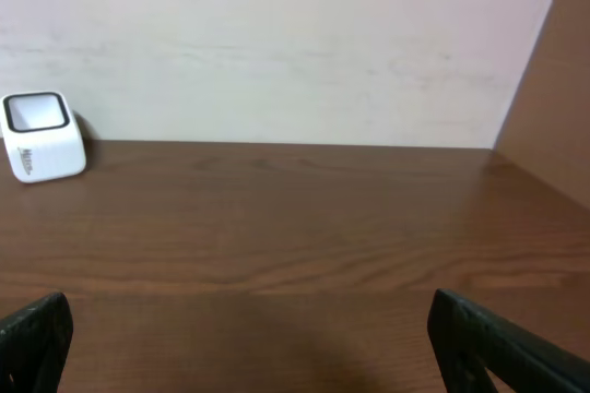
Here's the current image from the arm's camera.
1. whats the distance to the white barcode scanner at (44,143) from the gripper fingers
Close to 43.6 cm.
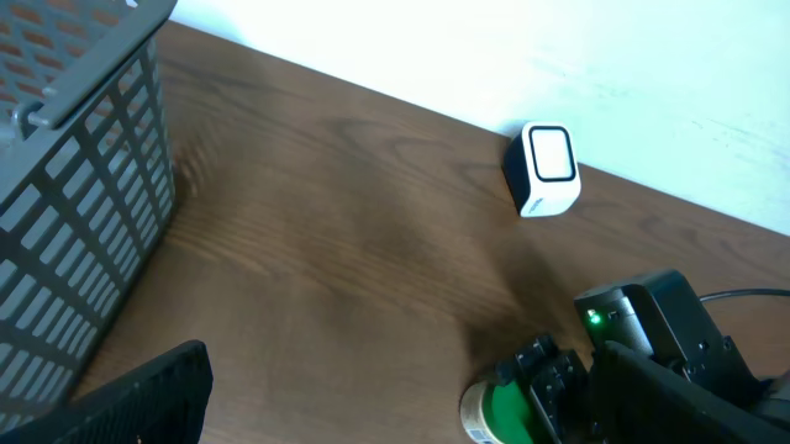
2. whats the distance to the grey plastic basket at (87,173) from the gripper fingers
Close to 26.3 cm.
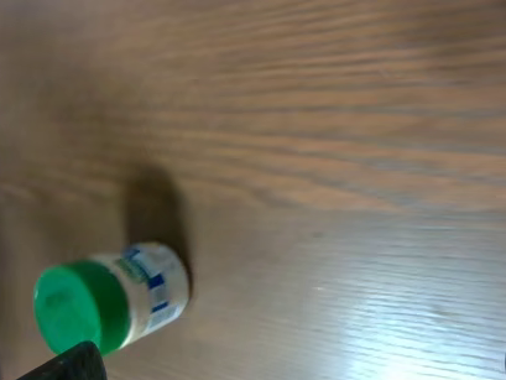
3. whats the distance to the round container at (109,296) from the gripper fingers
Close to 19.1 cm.
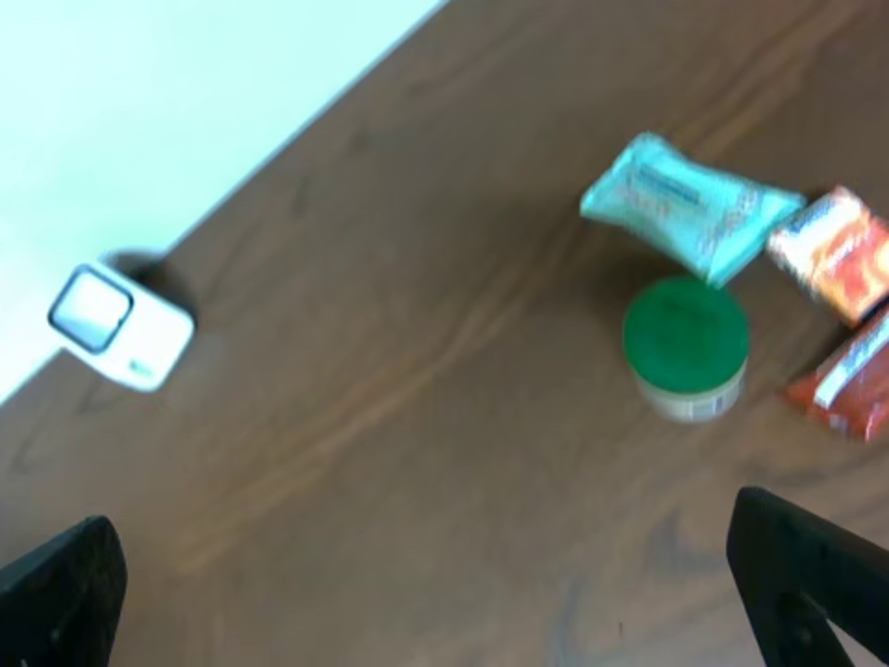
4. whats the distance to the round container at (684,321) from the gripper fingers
Close to 29.4 cm.
